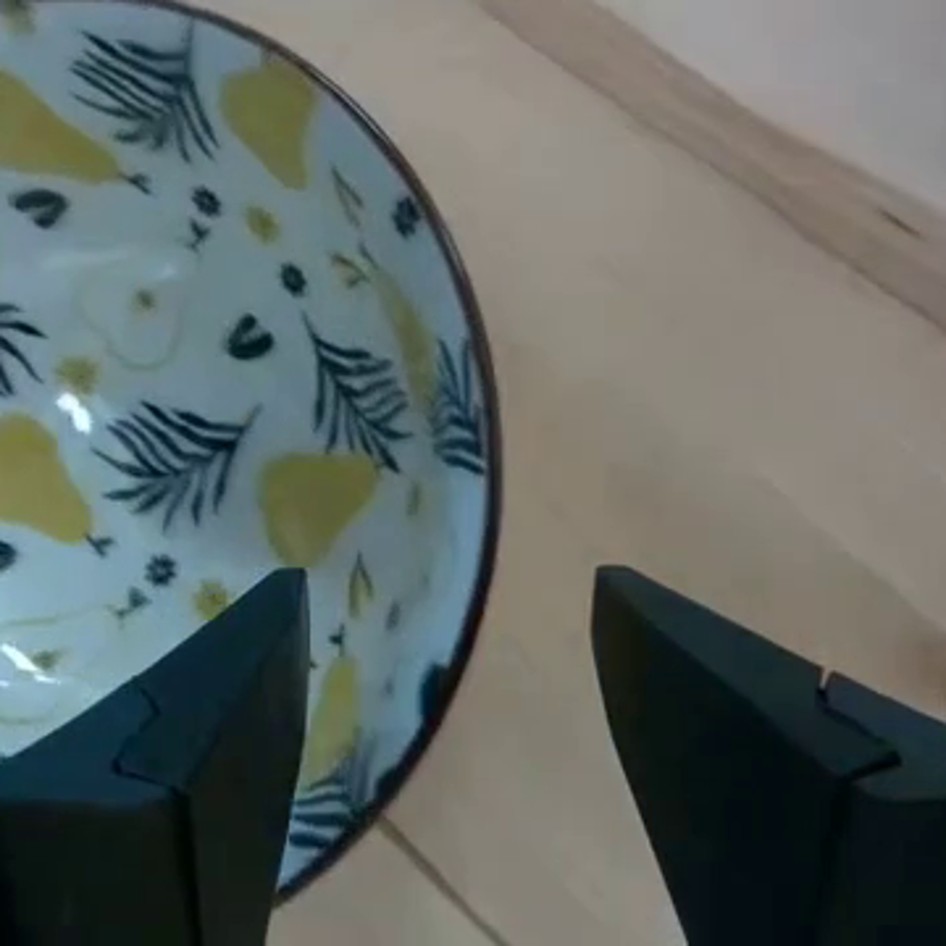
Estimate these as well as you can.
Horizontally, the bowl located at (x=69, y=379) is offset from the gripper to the left.
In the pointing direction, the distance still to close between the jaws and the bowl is 2 inches.
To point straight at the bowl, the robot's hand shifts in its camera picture up.
